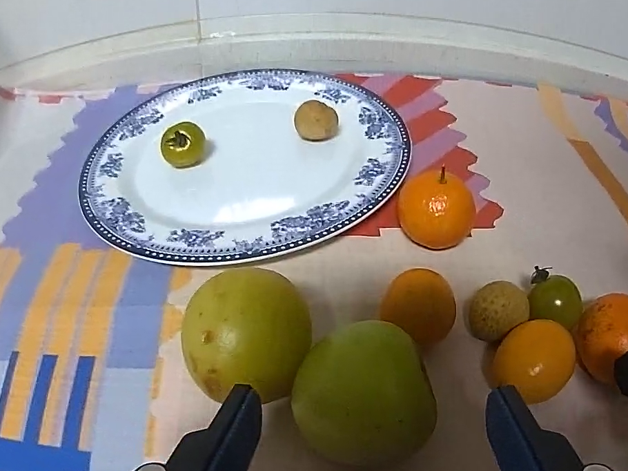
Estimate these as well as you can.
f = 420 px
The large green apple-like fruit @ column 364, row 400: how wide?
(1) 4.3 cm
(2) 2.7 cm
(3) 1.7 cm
1
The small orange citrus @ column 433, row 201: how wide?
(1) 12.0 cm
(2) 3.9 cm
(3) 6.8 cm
2
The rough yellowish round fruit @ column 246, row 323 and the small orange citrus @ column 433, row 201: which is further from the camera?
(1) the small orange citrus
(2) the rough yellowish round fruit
1
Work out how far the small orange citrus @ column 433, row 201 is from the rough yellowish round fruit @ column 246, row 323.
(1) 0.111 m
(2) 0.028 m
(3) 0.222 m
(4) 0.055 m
1
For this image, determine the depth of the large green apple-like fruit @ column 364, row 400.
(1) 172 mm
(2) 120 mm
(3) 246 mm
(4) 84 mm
2
